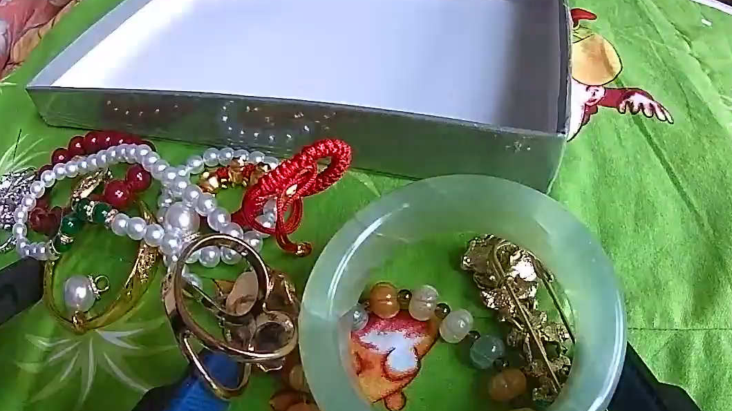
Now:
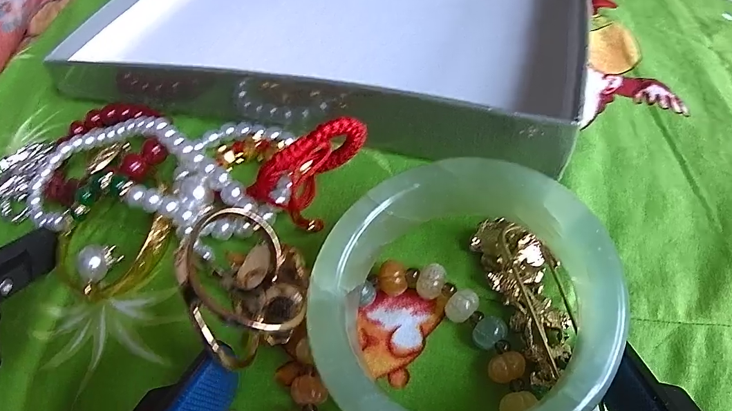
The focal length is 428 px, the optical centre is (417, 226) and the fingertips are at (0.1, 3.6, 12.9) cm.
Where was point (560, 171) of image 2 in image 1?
[548, 184]
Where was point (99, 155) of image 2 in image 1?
[83, 182]
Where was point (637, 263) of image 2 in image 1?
[630, 273]
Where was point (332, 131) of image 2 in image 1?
[317, 153]
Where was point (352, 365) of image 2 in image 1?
[347, 390]
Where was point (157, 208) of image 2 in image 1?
[142, 235]
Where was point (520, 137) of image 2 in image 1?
[507, 152]
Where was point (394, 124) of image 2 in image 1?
[379, 144]
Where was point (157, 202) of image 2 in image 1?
[142, 230]
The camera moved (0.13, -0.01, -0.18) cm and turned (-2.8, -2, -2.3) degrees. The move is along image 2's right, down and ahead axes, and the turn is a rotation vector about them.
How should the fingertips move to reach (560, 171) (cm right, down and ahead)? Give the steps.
In image 1: (548, 184)
Lens distortion: small
Without the rotation = (548, 184) rotated by (2.8, 2, 2.3) degrees = (567, 168)
Disparity in x = 567 - 560 = 7 px, too small to triangulate
Estimated depth ≈ 13.9 cm
Right of the camera ≈ 4.8 cm
Down from the camera ≈ -1.9 cm
Offset = (right, down, depth) - fingertips = (4.8, -1.9, 13.9) - (0.1, 3.6, 12.9) = (4.7, -5.5, 1.0) cm
Between the fingers? no
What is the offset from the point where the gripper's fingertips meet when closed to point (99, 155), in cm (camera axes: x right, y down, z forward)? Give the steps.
In image 1: (83, 182)
Lens distortion: too large to triangulate
Estimated depth ≈ 14.3 cm
Right of the camera ≈ -13.6 cm
Down from the camera ≈ -3.0 cm
Offset = (right, down, depth) - fingertips = (-13.6, -3.0, 14.3) - (0.1, 3.6, 12.9) = (-13.7, -6.6, 1.4) cm
Between the fingers? no
